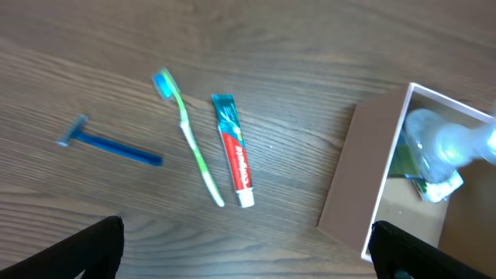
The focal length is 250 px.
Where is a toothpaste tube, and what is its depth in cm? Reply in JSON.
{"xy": [229, 129], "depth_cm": 31.4}
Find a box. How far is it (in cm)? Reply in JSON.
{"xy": [453, 224], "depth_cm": 34.7}
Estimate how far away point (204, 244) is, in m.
0.314
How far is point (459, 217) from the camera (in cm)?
34.2
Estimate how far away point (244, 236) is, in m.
0.321
